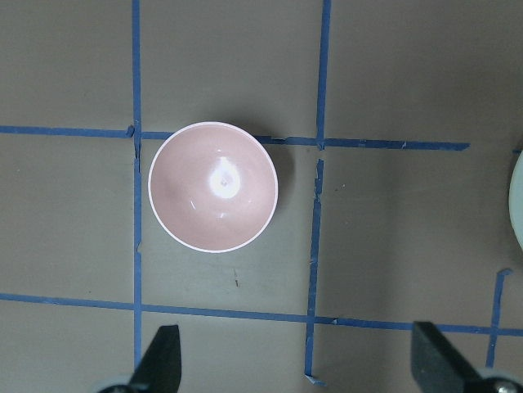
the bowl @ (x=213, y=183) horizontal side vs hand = left
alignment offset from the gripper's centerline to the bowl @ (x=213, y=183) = 7.8 centimetres left and 4.0 centimetres up
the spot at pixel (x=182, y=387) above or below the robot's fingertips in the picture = below
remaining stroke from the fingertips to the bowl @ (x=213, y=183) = 33.8 centimetres
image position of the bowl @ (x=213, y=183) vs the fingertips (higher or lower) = higher
